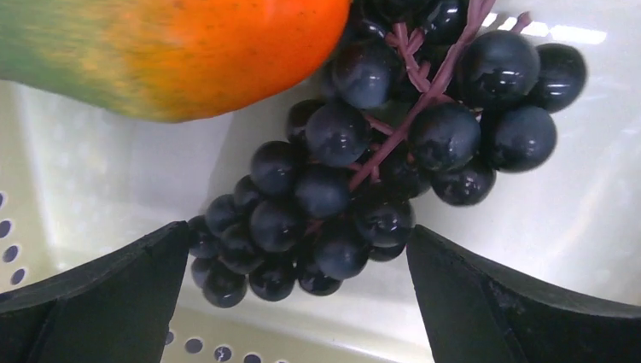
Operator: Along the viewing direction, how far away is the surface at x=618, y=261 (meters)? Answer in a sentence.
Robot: I'd estimate 0.149m.
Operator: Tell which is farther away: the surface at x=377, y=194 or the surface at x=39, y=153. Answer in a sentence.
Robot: The surface at x=39, y=153 is the more distant one.
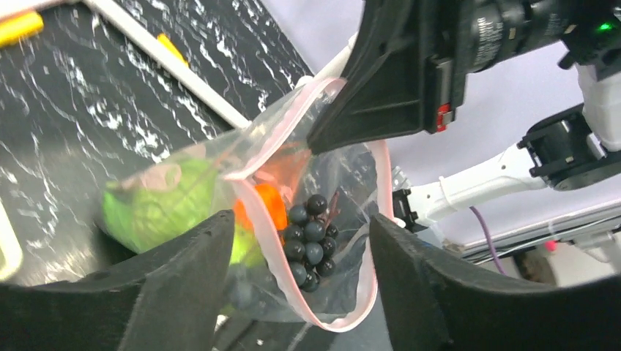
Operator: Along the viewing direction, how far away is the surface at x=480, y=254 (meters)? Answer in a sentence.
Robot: I'd estimate 0.822m.
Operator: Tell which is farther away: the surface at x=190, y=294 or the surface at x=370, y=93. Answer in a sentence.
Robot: The surface at x=370, y=93 is the more distant one.
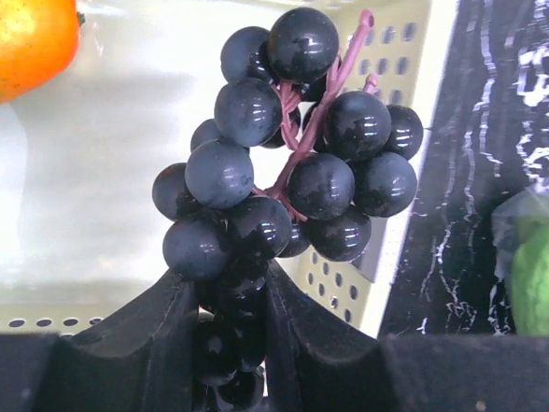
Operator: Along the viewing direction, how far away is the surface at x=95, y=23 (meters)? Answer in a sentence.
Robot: I'd estimate 0.206m.
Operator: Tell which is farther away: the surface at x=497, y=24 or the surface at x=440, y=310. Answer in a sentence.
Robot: The surface at x=440, y=310 is the more distant one.
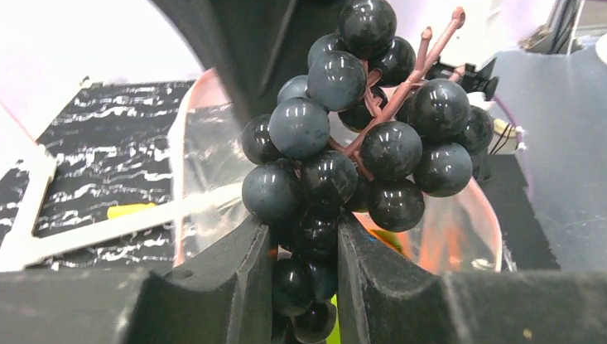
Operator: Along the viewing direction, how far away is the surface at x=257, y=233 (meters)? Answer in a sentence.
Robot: I'd estimate 0.104m.
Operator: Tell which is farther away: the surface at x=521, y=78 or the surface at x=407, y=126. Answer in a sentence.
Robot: The surface at x=521, y=78 is the more distant one.
